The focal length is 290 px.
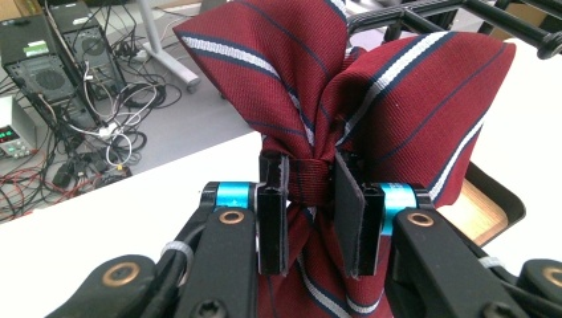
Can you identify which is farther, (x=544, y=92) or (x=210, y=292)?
(x=544, y=92)

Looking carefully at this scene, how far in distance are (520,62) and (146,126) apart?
1.31 meters

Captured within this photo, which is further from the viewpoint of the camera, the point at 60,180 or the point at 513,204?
the point at 60,180

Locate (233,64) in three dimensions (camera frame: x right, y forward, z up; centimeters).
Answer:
(-1.4, 8.5, 2.8)

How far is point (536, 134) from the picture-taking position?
1.191 ft

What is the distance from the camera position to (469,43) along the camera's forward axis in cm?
8.6

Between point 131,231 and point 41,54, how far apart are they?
112.5 cm

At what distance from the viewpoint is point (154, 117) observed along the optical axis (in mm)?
1350

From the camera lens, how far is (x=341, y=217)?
0.09m

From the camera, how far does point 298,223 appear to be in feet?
0.31

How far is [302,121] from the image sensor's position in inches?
3.70

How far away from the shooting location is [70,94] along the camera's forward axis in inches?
44.80

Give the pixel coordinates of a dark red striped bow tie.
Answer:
(318, 179)

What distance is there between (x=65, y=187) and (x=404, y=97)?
4.251 ft

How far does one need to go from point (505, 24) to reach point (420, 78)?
0.10m

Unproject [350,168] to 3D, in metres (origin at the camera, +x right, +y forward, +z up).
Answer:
(0.021, 0.088, -0.003)

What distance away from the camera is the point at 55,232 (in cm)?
28.0

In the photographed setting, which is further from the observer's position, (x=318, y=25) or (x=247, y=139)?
(x=247, y=139)
